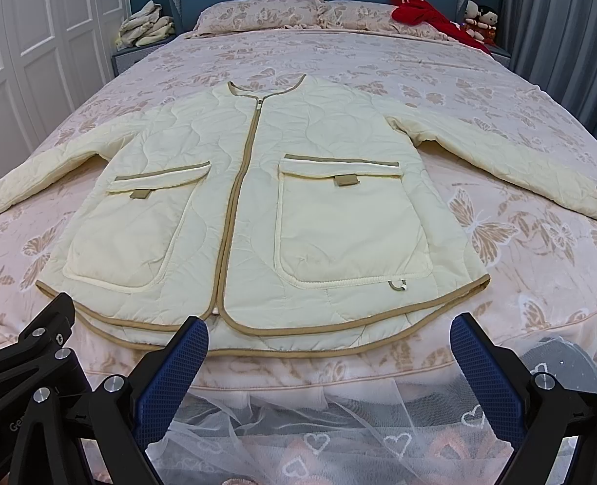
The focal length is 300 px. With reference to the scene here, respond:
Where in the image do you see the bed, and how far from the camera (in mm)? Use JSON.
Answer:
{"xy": [547, 249], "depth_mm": 306}

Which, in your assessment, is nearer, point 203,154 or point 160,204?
point 160,204

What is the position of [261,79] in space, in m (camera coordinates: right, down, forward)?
(-0.106, -0.426, 0.714)

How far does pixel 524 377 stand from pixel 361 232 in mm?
248

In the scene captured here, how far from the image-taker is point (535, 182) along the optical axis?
390 mm

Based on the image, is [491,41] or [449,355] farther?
[491,41]

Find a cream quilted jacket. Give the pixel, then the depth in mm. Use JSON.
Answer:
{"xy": [259, 201], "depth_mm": 350}

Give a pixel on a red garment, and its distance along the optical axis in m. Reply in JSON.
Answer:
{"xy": [425, 18], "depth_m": 1.194}

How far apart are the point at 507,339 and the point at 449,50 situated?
1.437 meters

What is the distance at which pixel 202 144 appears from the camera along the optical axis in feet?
1.505

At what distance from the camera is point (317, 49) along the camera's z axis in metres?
0.939

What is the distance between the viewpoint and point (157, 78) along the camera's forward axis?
0.814 m

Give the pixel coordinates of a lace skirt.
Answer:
[328, 444]

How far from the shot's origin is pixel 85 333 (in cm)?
26.6

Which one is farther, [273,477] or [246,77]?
[246,77]

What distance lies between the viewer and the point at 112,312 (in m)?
0.256

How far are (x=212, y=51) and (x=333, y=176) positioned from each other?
99.1 cm

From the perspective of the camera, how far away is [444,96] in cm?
66.2

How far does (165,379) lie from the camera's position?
0.079 m

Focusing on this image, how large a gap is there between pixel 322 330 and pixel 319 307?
21 mm

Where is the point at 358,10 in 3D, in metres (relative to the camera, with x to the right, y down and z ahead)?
(0.279, -1.211, 1.221)
